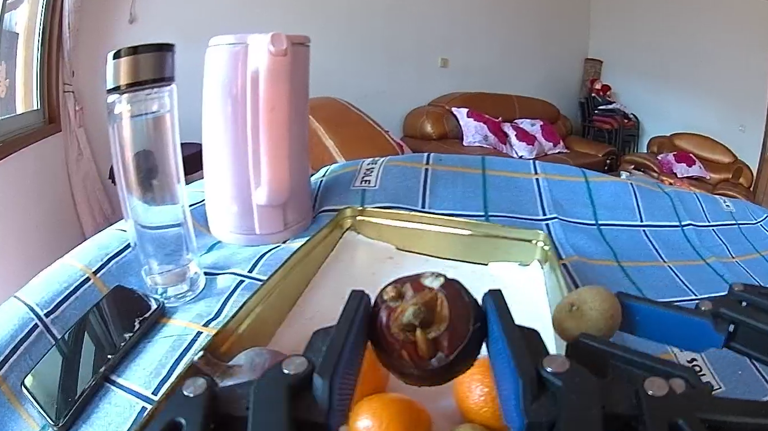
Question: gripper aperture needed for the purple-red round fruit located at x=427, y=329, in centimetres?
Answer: That'd be about 3.7 centimetres.

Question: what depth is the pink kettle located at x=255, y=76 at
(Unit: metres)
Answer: It's about 0.261 metres away.

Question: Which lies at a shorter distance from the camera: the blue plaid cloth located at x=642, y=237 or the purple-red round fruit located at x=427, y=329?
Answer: That would be the purple-red round fruit.

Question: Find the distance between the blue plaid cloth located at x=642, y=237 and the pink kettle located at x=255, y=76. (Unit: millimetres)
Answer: ~496 millimetres

